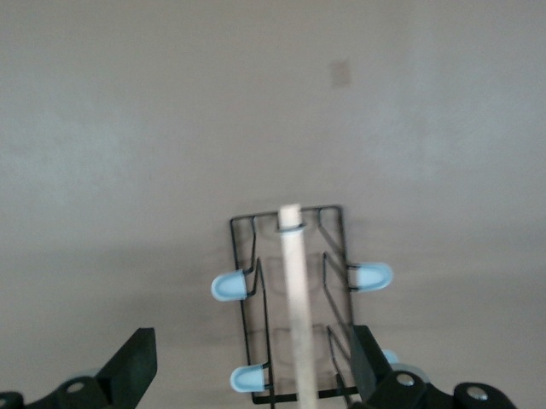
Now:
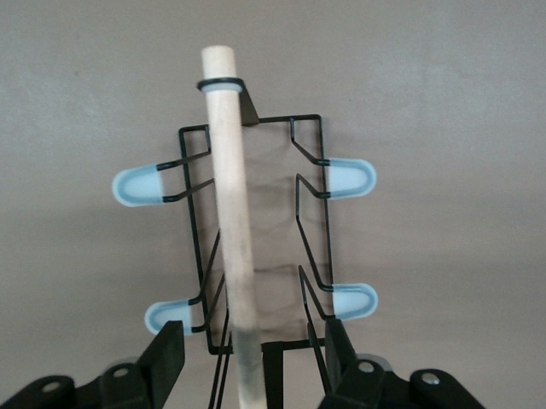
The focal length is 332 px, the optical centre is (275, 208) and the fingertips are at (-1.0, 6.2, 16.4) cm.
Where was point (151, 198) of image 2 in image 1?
[237, 293]
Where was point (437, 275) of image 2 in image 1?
[442, 330]
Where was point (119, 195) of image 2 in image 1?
[215, 292]
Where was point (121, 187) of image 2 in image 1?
[217, 287]
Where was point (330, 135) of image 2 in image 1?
[348, 220]
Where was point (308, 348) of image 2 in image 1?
[336, 397]
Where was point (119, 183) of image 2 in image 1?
[215, 284]
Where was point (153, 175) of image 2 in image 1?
[239, 278]
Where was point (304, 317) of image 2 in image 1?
[332, 369]
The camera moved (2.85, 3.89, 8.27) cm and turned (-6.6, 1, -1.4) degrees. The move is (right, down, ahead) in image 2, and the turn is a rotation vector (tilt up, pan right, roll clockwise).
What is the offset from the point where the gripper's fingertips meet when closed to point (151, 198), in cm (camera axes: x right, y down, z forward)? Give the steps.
Same point in image 1: (237, 293)
Lens distortion: small
Corrected for the turn = (237, 293) rotated by (6.6, -1, 1.4) degrees = (230, 252)
Parallax in x = 230 - 151 = 79 px
Pixels from centre = 230 - 275 = -45 px
Depth = (focal length · move right - pixels from centre · move ahead) / parallax = (332 · 2.85 - (-45) · 8.27) / 79 = (946.2 - (-372.15)) / 79 = 1318.35 / 79 = 16.7 cm
Right of the camera = (x - centre x) · depth / focal length = (151 - 275) · 16.7 / 332 = -6.2 cm
Down from the camera = (y - centre y) · depth / focal length = (198 - 208) · 16.7 / 332 = -0.5 cm
Offset = (right, down, depth) - fingertips = (-6.2, -0.5, 16.7) - (-1.0, 6.2, 16.4) = (-5.2, -6.7, 0.3) cm
Between the fingers? no
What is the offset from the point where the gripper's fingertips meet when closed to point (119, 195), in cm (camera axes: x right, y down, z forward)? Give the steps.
Same point in image 1: (215, 292)
Lens distortion: small
Corrected for the turn = (215, 292) rotated by (6.6, -1, 1.4) degrees = (209, 251)
Parallax in x = 209 - 119 = 90 px
Pixels from centre = 209 - 275 = -66 px
Depth = (focal length · move right - pixels from centre · move ahead) / parallax = (332 · 2.85 - (-66) · 8.27) / 90 = (946.2 - (-545.82)) / 90 = 1492.02 / 90 = 16.6 cm
Right of the camera = (x - centre x) · depth / focal length = (119 - 275) · 16.6 / 332 = -7.8 cm
Down from the camera = (y - centre y) · depth / focal length = (195 - 208) · 16.6 / 332 = -0.7 cm
Offset = (right, down, depth) - fingertips = (-7.8, -0.7, 16.6) - (-1.0, 6.2, 16.4) = (-6.8, -6.9, 0.2) cm
Between the fingers? no
